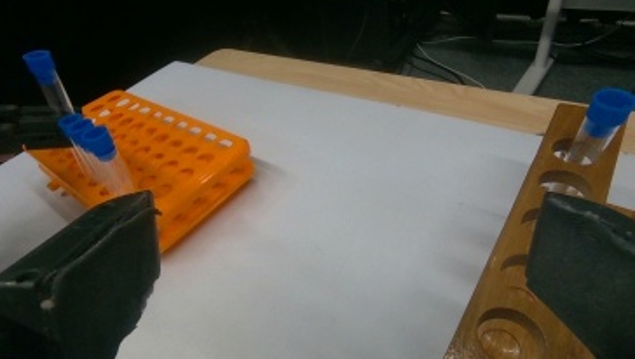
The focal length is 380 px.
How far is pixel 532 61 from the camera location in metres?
1.630

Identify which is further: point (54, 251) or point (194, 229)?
point (194, 229)

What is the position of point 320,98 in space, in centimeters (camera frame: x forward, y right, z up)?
(45.6, 0.3, 9.7)

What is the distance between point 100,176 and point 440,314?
260 mm

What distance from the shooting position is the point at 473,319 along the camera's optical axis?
147 millimetres

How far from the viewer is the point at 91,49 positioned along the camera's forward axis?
100.6cm

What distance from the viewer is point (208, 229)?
32.4 centimetres

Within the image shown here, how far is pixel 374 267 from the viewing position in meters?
0.271

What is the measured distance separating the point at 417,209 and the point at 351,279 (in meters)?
0.082

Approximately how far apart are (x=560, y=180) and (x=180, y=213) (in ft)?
0.836

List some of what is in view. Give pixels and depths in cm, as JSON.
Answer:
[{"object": "wooden rack", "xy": [525, 307], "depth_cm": 14.8}]

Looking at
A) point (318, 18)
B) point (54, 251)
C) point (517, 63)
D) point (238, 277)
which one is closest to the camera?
point (54, 251)

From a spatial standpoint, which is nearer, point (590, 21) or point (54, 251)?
point (54, 251)

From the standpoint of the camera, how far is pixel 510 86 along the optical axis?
153.7 centimetres

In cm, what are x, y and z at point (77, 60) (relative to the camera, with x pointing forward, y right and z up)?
(97.5, -63.4, 31.6)

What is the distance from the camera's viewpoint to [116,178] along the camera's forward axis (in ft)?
0.851

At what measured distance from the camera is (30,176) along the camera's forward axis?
1.399 ft

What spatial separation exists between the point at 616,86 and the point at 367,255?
160.2cm
